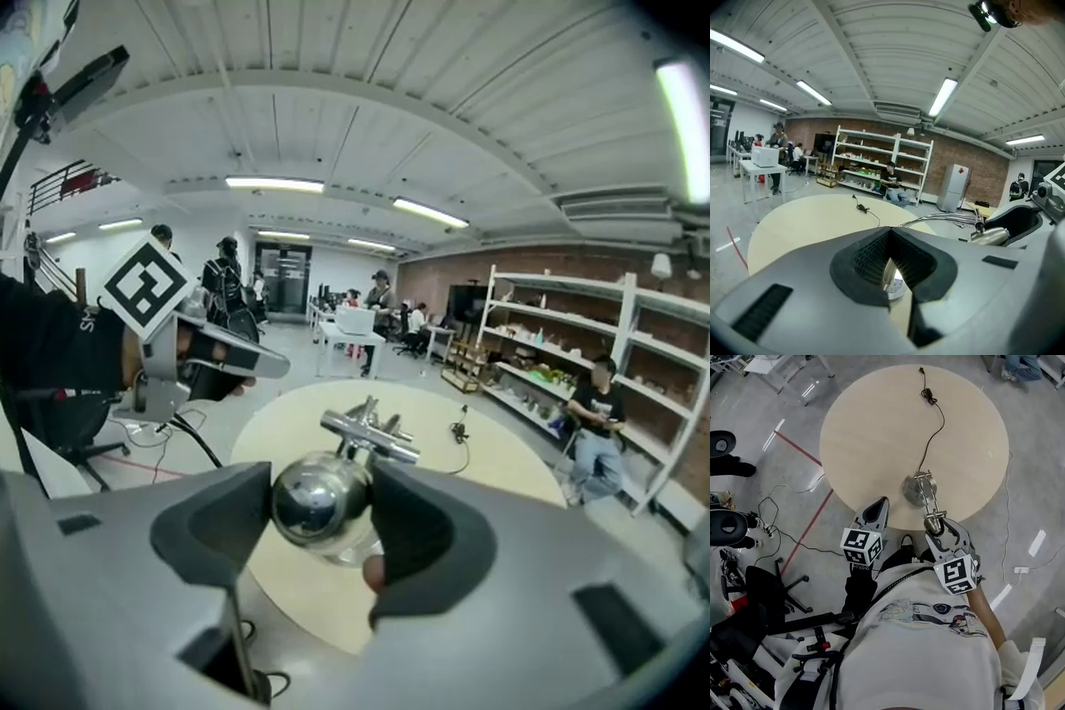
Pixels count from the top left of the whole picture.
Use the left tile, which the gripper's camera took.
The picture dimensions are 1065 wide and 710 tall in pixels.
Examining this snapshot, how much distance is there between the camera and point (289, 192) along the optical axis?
2.83 metres

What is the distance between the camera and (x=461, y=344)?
3.39 metres

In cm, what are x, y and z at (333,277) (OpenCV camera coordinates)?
(-51.0, -195.3, 511.6)

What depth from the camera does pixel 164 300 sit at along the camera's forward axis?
0.431ft

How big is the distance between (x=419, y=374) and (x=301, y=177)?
3.58m

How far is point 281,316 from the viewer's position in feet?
17.13

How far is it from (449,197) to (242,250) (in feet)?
14.01

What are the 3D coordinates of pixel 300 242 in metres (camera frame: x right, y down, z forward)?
(-1.311, -2.838, 4.805)

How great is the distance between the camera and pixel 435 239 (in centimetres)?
456.3

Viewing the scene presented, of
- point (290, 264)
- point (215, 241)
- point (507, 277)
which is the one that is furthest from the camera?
point (290, 264)

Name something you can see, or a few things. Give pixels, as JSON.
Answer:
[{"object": "hinge", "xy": [371, 433]}]

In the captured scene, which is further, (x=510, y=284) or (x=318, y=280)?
(x=318, y=280)

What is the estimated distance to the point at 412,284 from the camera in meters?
5.87

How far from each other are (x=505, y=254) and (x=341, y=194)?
2947 mm

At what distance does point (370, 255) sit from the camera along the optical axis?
5157mm

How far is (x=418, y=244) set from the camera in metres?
5.03

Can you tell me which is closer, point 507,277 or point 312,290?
point 507,277

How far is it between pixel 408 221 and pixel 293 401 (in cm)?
434.6
